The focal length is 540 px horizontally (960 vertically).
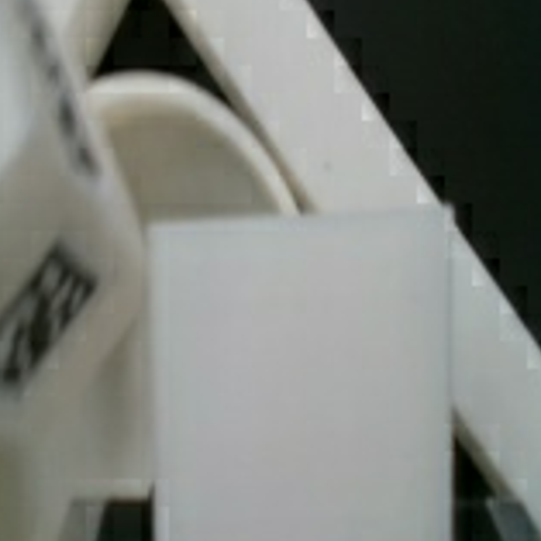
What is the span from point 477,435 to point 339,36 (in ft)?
0.246

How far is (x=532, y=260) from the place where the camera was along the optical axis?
0.169 m

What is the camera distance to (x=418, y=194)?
0.137 meters

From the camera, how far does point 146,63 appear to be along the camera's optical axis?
0.521 ft

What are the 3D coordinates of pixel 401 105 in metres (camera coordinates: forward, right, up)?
(0.166, 0.040, 0.028)

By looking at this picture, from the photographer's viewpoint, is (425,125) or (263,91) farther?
(425,125)

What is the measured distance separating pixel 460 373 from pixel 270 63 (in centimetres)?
6.4

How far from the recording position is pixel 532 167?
169mm

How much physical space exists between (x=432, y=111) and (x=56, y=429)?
123 mm

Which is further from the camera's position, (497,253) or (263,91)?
(497,253)

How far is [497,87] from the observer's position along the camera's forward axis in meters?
0.168

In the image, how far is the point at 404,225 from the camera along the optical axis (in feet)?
0.343

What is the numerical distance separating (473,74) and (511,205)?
0.025m

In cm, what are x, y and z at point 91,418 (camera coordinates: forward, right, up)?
(15.6, -5.1, -2.4)

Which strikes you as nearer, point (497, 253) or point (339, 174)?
point (339, 174)

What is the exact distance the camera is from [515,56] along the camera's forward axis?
16.8cm

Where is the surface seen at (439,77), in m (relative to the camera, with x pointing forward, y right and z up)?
(0.167, 0.051, 0.033)

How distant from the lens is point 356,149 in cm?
13.6

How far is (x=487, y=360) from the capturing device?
13.8 cm
